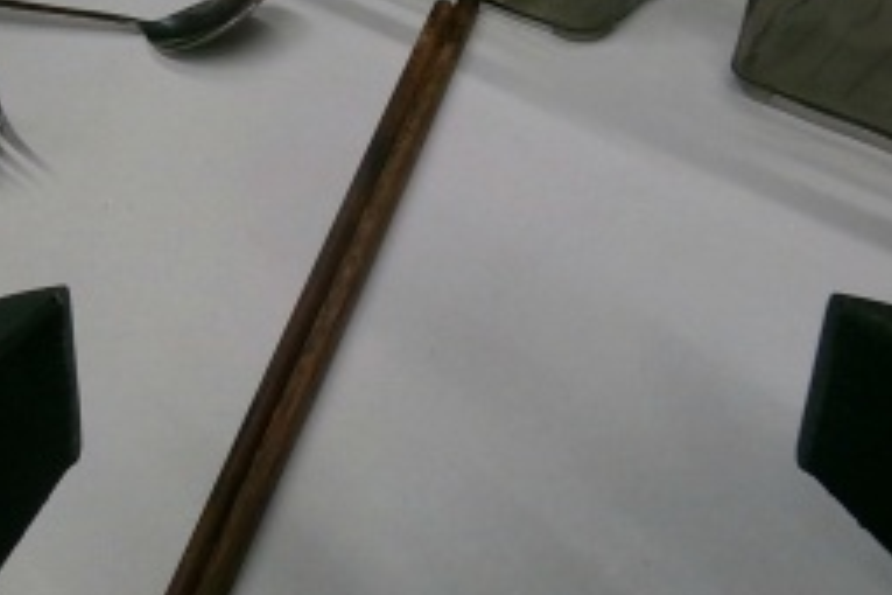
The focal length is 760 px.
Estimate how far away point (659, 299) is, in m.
0.163
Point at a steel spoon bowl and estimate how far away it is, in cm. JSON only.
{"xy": [194, 26], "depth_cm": 24.8}
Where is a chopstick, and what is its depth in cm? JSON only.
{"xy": [208, 568], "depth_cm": 13.7}
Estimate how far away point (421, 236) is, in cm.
18.5
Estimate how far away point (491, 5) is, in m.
0.246
